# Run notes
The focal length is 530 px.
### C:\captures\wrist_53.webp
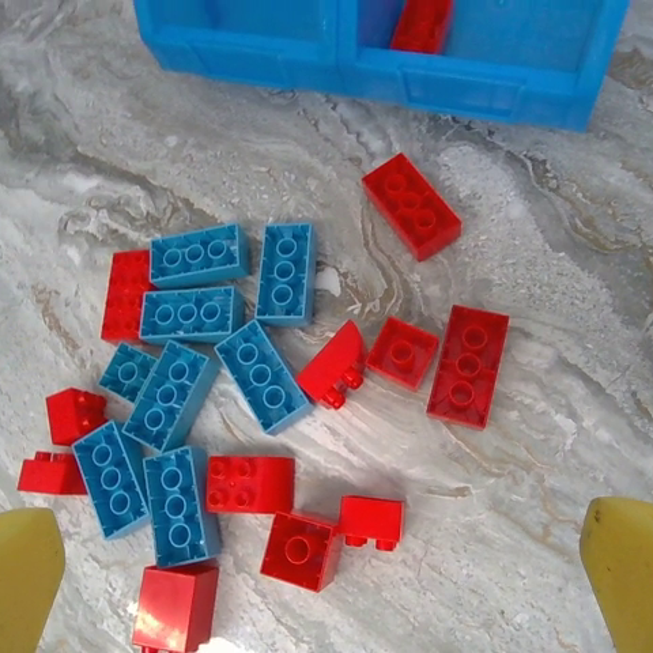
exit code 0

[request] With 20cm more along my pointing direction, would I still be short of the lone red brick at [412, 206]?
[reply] Yes
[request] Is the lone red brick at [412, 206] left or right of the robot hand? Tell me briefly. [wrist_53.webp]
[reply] The lone red brick at [412, 206]? right.
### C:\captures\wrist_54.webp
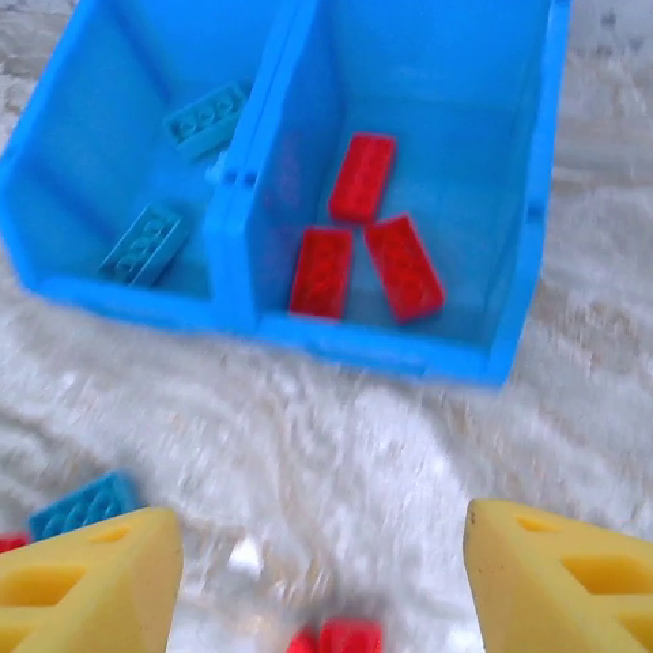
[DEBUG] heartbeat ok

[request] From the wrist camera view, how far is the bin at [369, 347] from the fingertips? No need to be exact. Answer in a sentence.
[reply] Distance is 20cm.
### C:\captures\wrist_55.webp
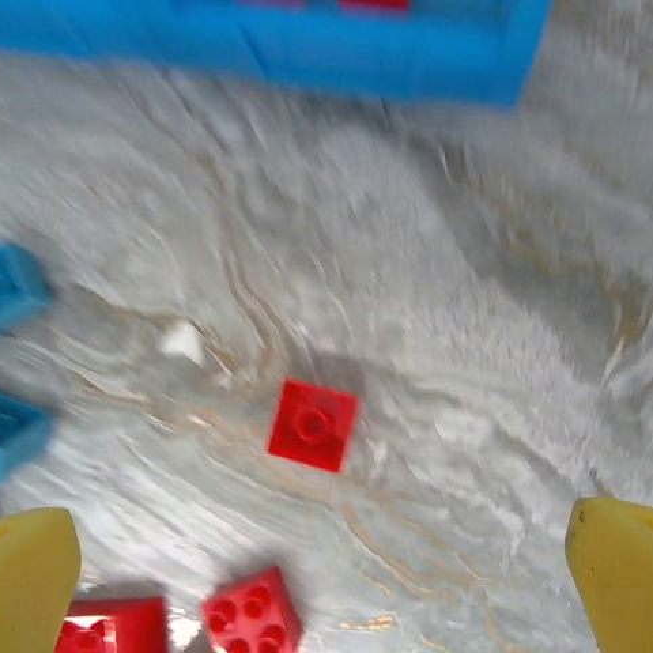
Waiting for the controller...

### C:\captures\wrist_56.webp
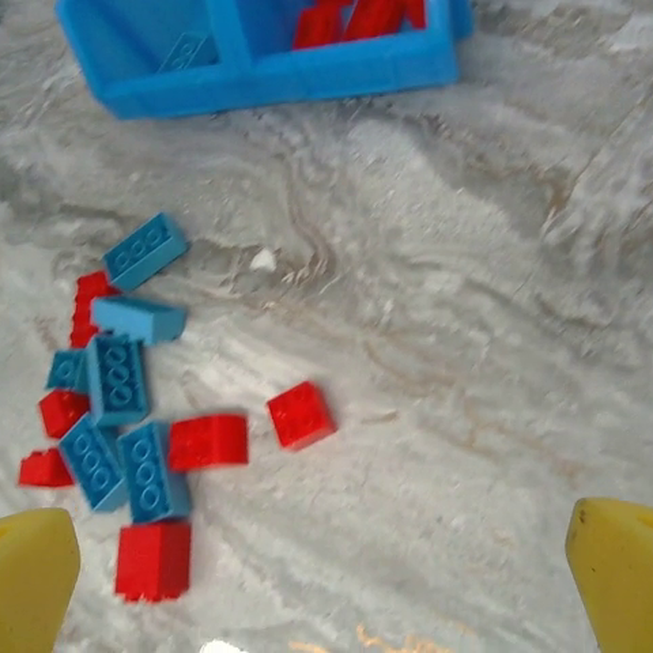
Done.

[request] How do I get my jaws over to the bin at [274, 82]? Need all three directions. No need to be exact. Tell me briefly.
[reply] 3cm left, 7cm up and 36cm forward in the hand's frame.
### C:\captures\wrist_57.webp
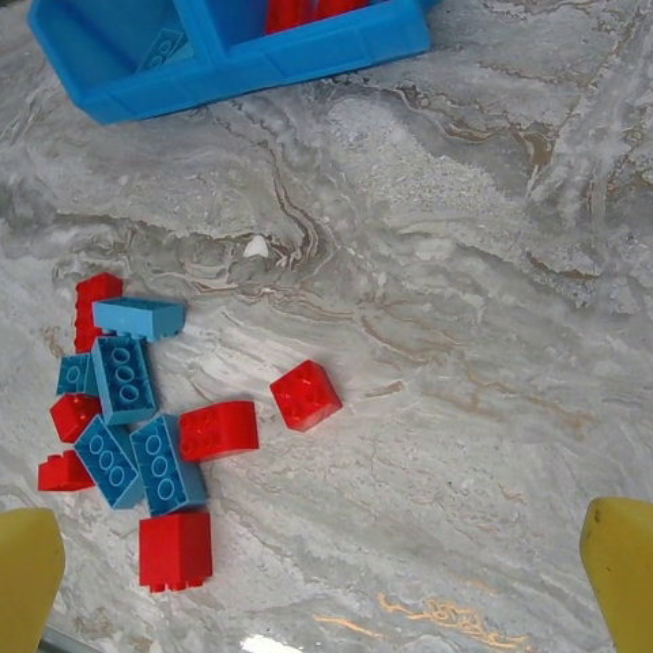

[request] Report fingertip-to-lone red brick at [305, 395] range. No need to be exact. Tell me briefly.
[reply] 22cm, roughly.
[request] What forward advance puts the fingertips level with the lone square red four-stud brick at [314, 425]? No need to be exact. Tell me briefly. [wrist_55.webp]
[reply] Estimated 11cm.
